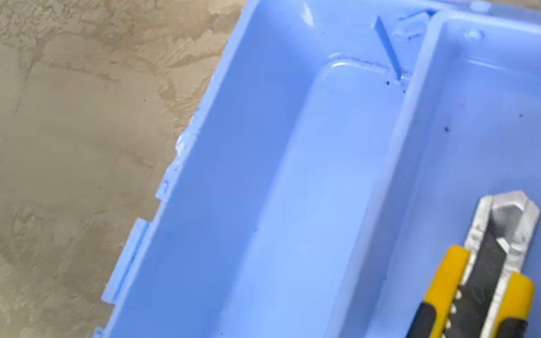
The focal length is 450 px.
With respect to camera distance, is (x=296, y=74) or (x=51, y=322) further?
(x=51, y=322)

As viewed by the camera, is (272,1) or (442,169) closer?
(442,169)

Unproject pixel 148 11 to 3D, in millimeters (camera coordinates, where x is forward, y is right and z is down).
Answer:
(354, -84, -108)

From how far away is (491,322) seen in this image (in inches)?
5.10

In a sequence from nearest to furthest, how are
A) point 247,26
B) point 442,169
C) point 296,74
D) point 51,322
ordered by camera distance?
point 442,169
point 247,26
point 296,74
point 51,322

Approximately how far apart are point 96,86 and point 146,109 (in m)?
0.050

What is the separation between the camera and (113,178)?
1.071 ft

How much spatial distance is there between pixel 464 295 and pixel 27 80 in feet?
1.189

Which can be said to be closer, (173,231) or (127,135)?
(173,231)

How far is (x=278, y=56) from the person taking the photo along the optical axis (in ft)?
0.731

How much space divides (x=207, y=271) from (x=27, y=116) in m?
0.223

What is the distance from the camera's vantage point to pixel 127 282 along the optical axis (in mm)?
206

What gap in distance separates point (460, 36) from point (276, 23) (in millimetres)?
97

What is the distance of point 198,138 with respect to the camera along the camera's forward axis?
204 millimetres

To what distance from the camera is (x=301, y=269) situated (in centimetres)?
22.5

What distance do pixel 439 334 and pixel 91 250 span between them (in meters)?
0.241

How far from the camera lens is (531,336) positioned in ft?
0.423

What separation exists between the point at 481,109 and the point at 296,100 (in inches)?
4.22

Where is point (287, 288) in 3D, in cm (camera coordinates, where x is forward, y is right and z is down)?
(22.6, 1.1, 5.3)

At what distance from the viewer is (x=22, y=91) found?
39.1 cm

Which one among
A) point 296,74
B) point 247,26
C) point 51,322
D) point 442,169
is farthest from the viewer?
point 51,322

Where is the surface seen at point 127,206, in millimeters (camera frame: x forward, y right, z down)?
(315, -83, 20)

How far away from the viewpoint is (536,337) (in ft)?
0.420
